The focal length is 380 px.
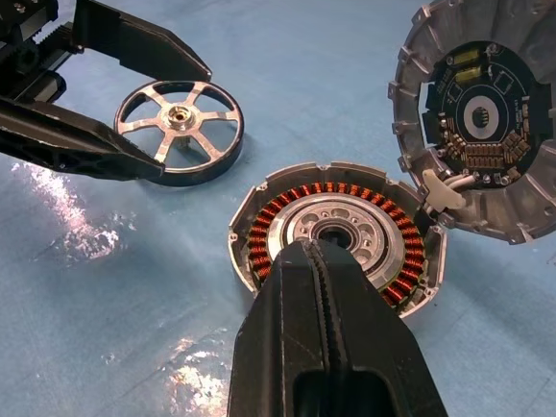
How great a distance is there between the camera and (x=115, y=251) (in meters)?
0.21

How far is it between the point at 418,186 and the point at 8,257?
22.7 centimetres

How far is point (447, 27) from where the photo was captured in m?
0.14

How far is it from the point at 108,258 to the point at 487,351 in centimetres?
19.4

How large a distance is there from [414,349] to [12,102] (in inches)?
6.46

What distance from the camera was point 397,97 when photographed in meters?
0.18

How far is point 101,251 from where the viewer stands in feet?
0.70

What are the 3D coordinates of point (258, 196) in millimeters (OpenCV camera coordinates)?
(-10, -6, 194)

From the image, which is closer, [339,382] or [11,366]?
[339,382]

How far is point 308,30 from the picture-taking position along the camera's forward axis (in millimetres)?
406

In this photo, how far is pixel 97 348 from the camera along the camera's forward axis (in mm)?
172

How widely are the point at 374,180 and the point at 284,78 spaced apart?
0.584 feet

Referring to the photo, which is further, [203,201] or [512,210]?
[203,201]

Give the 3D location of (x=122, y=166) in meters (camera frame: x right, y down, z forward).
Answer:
(-0.068, -0.018, 0.164)

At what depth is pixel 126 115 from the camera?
26.3 centimetres

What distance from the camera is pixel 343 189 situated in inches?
7.89

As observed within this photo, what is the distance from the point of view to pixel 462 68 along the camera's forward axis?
0.15 metres

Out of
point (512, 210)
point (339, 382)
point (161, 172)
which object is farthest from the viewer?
point (161, 172)

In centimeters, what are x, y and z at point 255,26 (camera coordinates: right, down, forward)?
(-2.4, -20.2, 41.9)

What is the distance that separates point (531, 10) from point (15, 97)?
0.646 ft

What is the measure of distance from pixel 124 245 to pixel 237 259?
84 mm

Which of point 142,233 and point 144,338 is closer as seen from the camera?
point 144,338

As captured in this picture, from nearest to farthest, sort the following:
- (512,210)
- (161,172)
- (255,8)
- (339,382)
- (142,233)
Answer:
(339,382) → (512,210) → (161,172) → (142,233) → (255,8)
